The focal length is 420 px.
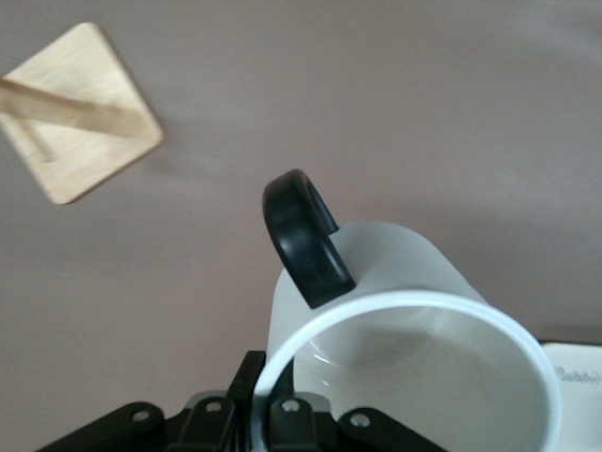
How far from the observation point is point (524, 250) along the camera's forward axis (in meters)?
0.508

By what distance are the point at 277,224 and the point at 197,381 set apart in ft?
1.586

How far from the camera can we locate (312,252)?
11.2 centimetres

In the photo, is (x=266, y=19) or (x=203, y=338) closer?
(x=266, y=19)

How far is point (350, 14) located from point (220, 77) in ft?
0.542

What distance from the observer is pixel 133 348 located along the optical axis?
0.528 meters

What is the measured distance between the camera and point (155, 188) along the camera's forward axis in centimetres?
50.3

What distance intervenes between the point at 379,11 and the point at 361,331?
40.7cm

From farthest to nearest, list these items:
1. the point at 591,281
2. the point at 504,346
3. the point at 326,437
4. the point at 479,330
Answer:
the point at 591,281 → the point at 479,330 → the point at 504,346 → the point at 326,437

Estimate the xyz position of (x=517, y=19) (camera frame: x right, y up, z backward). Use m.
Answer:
(0.245, 0.233, -0.475)

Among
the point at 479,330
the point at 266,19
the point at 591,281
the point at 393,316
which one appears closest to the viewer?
the point at 479,330

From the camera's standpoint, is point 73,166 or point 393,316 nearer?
point 393,316

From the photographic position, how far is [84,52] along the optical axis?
474 mm

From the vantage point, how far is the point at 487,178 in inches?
19.58

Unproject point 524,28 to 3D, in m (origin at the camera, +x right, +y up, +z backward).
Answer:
(0.253, 0.224, -0.476)

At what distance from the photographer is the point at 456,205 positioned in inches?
19.76

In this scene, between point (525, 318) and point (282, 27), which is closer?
point (282, 27)

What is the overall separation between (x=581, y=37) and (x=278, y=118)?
35.5cm

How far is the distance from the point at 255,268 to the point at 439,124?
10.97 inches

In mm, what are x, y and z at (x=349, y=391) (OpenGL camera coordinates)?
(23, -78, -195)

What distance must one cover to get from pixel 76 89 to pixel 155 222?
0.585 feet

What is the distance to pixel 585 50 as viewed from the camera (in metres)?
0.479

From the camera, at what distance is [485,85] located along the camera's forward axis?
484 millimetres
